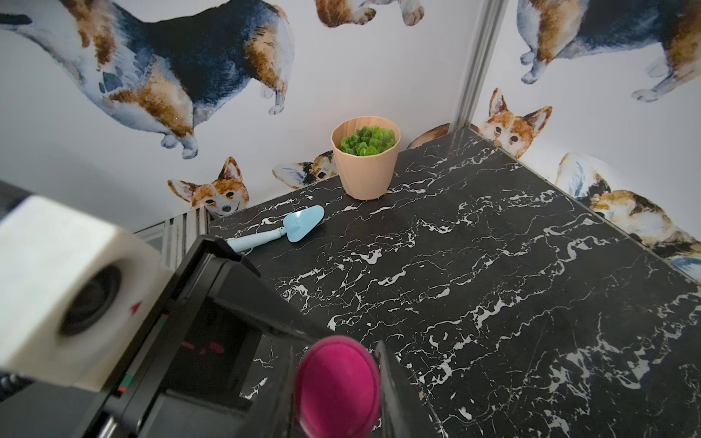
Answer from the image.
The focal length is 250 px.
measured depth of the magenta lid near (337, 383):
0.09 metres.
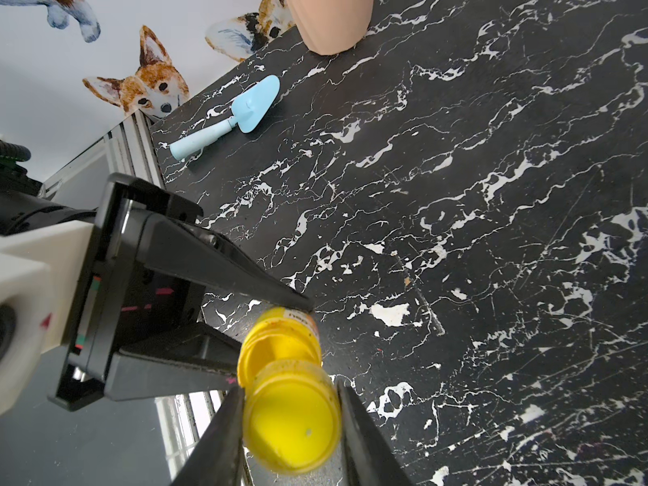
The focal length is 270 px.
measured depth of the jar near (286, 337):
0.11 metres.
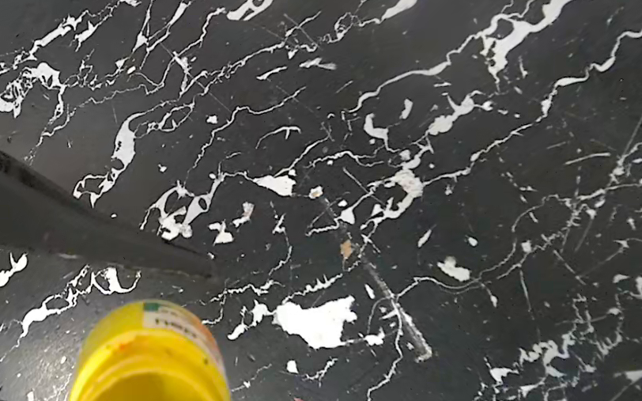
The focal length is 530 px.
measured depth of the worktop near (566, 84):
0.33 metres.
